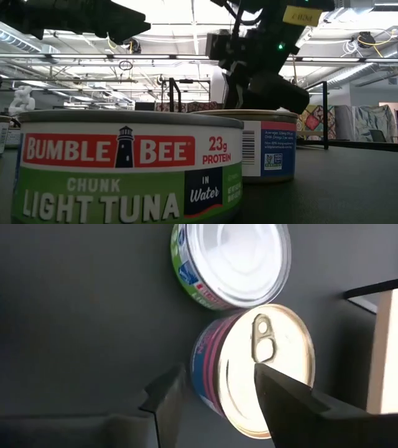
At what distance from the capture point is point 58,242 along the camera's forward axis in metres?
0.106

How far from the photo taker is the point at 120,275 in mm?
121

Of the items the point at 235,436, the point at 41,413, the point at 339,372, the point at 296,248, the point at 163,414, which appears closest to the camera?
the point at 163,414

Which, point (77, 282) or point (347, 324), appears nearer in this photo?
point (77, 282)

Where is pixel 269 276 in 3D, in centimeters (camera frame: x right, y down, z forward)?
(4.7, -4.2, 13.7)

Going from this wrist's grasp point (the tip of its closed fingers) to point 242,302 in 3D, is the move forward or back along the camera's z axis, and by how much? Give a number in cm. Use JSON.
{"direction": "forward", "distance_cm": 1.9}

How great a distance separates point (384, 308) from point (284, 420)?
22.5 centimetres

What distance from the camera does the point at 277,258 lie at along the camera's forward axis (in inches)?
5.50

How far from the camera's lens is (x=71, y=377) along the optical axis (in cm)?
10.9

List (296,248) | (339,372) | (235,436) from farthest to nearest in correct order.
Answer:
(339,372) → (296,248) → (235,436)

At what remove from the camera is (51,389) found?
0.344 ft

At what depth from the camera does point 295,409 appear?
67 mm

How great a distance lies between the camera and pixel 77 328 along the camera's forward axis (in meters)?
0.111

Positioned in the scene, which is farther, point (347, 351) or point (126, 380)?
point (347, 351)

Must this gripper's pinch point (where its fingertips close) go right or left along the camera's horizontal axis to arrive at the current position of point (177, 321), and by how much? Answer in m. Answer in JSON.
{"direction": "left", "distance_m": 0.027}

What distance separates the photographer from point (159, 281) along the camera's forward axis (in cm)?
13.3

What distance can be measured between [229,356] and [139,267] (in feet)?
0.257

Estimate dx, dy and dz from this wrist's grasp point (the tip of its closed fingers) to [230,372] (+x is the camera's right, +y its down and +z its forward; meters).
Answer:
(0.006, 0.000, 0.001)

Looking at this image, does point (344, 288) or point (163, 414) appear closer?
point (163, 414)

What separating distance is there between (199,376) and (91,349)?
65 mm

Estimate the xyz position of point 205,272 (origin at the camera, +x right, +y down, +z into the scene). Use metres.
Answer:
(0.003, -0.037, 0.114)

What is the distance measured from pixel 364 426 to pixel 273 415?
0.043 metres

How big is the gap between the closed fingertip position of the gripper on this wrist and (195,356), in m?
0.030

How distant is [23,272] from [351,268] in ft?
1.067

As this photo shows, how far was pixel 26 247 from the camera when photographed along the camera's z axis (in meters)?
0.100

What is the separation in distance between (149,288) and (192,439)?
0.361ft

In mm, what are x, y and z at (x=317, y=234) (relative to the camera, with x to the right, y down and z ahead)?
(127, -112, 218)
